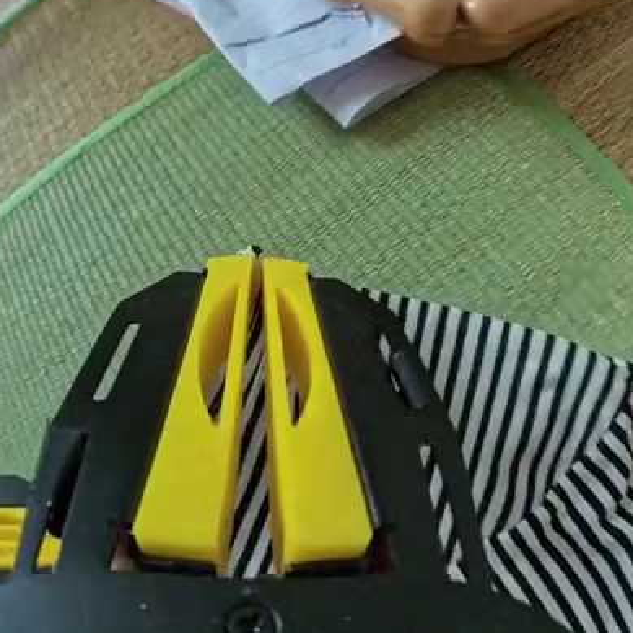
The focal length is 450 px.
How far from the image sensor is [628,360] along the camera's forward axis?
0.282 metres

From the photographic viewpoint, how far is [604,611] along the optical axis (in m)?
0.246

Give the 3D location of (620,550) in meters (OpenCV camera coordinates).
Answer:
(0.208, 0.159, 0.252)

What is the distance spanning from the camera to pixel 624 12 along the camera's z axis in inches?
13.21

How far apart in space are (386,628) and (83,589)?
38 mm

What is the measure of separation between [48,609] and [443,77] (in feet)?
1.375

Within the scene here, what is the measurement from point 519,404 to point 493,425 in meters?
0.023

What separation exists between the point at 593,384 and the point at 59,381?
1.375 feet

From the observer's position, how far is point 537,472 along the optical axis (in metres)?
0.279

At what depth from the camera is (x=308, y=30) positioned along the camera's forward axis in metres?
0.346

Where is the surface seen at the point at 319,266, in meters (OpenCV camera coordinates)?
(0.003, -0.038, 0.345)

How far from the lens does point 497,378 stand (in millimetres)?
291

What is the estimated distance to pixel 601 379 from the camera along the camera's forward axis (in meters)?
0.277

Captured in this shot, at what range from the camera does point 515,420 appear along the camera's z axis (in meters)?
0.289

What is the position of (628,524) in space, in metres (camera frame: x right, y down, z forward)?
(0.213, 0.142, 0.255)

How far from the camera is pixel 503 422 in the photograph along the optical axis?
0.291 metres
